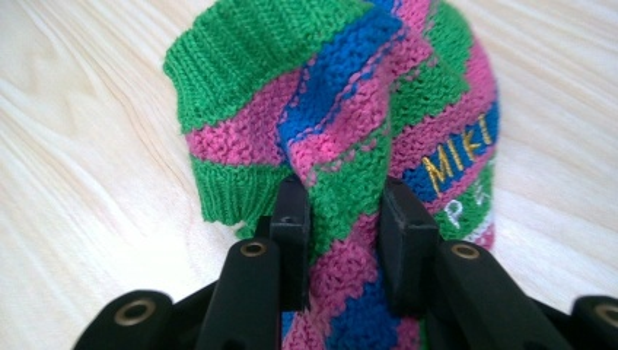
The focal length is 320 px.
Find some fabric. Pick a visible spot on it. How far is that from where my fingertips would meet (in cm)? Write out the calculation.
Where the fingertips would meet: at (333, 193), depth ≈ 11.2 cm
Fabric: at (337, 92), depth ≈ 8.3 cm
Ahead = object depth − fingertip depth = 8.3 − 11.2 = -2.9 cm
Right of the fingertips ≈ -0.1 cm
Down from the fingertips ≈ -2.8 cm
Straight-line distance = √(ahead² + right² + down²) = √((-2.9)² + (-0.1)² + (-2.8)²) = 4.0 cm
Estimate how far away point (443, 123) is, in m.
0.10
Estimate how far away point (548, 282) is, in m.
0.12
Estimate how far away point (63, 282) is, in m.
0.14
